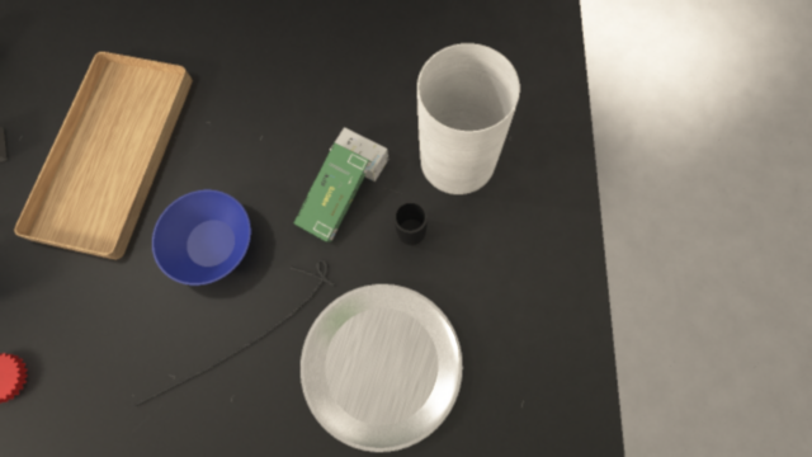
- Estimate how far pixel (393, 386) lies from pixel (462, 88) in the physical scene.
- 33.8 cm
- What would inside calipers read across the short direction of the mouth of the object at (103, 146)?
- 12.4 cm
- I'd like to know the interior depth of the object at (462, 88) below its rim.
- 15.7 cm
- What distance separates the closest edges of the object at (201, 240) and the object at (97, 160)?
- 4.5 cm
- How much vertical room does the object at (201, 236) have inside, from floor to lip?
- 2.9 cm
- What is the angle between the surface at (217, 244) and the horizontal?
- 0°
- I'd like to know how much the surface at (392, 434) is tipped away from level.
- 22°
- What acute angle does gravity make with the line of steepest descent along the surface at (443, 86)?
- 1°
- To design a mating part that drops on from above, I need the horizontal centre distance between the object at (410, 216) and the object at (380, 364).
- 15.8 cm
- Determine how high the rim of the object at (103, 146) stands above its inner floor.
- 2.0 cm
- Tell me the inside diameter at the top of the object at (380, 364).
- 16.9 cm
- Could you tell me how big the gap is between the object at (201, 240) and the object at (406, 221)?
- 16.6 cm
